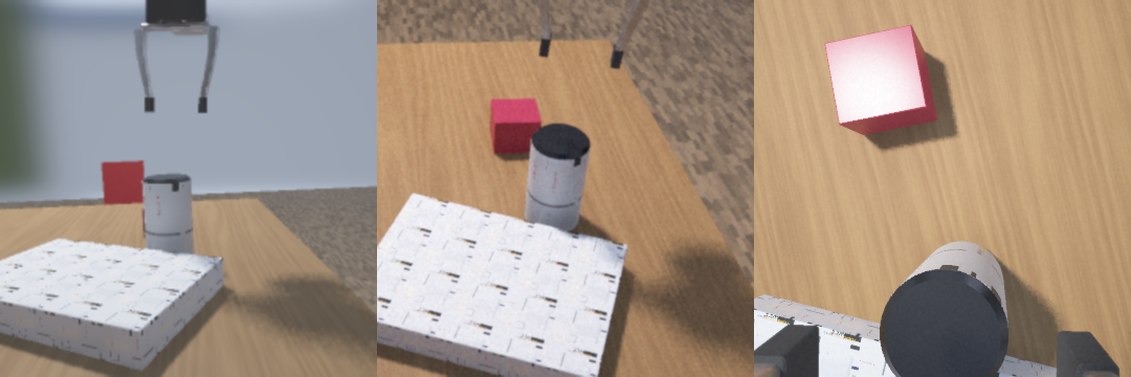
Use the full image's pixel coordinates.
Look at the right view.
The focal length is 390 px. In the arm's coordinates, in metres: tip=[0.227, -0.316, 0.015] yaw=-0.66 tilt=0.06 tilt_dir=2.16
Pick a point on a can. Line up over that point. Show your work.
Can: pixel (948, 316)
Where the gripper would land: (962, 284)
Offset right in the picture ~ -0.007 m
Offset up in the picture ~ -0.016 m
Picture right, in the arm's axes = (cos(yaw), sin(yaw)) = (cos(-0.66), sin(-0.66)) = (0.790, -0.613)
Picture up, in the arm's axes = (-sin(yaw), cos(yaw)) = (0.613, 0.790)
Move = offset right * picture right + offset up * picture up = -0.007 * (0.790, -0.613) + (-0.016) * (0.613, 0.790) = (-0.015, -0.008) m
New position = tip + move = (0.227, -0.316) + (-0.015, -0.008) = (0.212, -0.324) m
Distance to move = sqrt((-0.015)**2 + (-0.008)**2) = 0.017 m
Lined up already (within 0.02 m)? 0.017 < 0.02, so yes
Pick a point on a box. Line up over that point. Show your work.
Box: pixel (881, 81)
Where the gripper would land: (962, 284)
Offset right in the picture ~ -0.065 m
Offset up in the picture ~ 0.121 m
Picture right, in the arm's axes = (cos(yaw), sin(yaw)) = (cos(-0.66), sin(-0.66)) = (0.790, -0.613)
Picture up, in the arm's axes = (-sin(yaw), cos(yaw)) = (0.613, 0.790)
Move = offset right * picture right + offset up * picture up = -0.065 * (0.790, -0.613) + 0.121 * (0.613, 0.790) = (0.023, 0.135) m
New position = tip + move = (0.227, -0.316) + (0.023, 0.135) = (0.250, -0.181) m
Distance to move = sqrt(0.023**2 + 0.135**2) = 0.137 m
Lined up already (within 0.02 m)? 0.137 >= 0.02, so no
